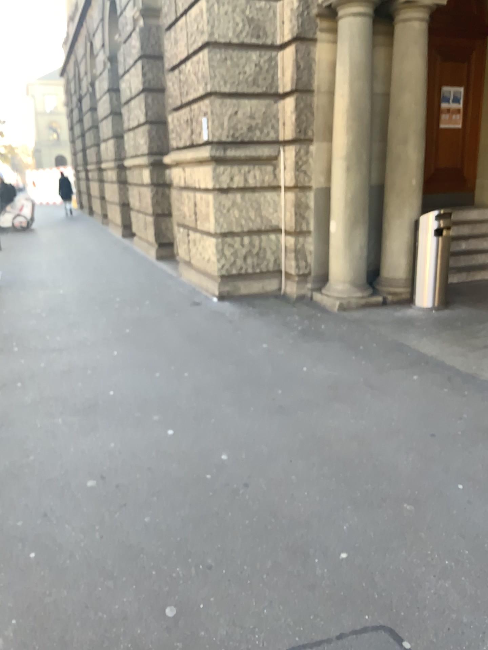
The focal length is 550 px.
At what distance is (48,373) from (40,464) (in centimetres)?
142

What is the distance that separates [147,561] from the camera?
2201mm

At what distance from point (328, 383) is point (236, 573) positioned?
79.4 inches

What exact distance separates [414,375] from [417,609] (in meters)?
2.25

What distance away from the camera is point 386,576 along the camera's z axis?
6.93 ft

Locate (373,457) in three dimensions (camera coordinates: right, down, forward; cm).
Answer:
(71, 76, 296)

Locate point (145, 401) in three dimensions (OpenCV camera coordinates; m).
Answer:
(-0.67, 0.57, 3.72)

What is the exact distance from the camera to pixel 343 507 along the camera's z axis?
2.53 m

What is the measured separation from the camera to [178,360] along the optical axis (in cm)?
444

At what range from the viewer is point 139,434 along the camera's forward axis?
10.7ft

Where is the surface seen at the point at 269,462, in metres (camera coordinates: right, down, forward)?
(0.14, 0.78, 2.94)

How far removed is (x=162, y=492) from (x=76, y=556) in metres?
0.54

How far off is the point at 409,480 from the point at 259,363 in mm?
1828

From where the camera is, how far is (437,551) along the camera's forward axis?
2246 mm

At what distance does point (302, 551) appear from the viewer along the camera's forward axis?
2248 millimetres

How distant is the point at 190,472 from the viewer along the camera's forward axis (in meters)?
2.85

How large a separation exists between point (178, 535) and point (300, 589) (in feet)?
1.91

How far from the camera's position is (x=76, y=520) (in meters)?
2.46
